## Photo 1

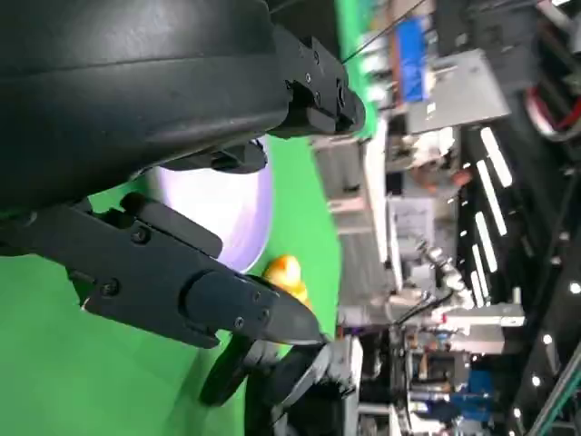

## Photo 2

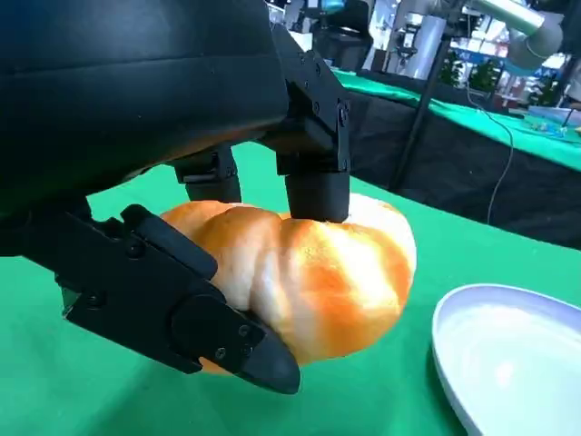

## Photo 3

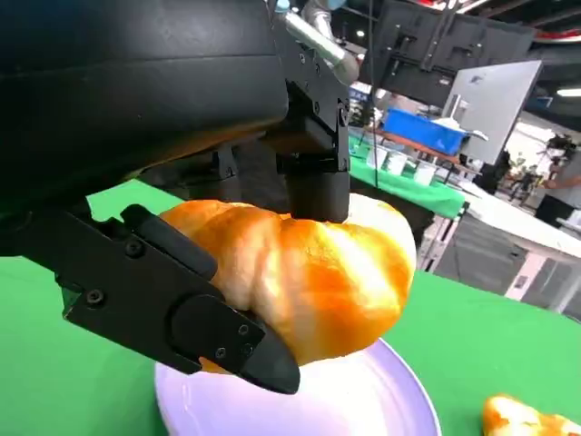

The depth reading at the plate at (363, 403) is 0.27 m.
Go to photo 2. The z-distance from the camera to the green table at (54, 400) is 0.16 m.
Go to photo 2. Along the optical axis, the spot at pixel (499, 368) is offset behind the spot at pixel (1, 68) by 0.19 m.
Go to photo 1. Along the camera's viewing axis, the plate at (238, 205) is 0.38 m out.
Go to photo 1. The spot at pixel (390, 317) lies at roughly 2.86 m from the camera.
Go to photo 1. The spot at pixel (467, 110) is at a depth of 1.40 m.
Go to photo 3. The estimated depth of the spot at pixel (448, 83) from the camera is 2.22 m.
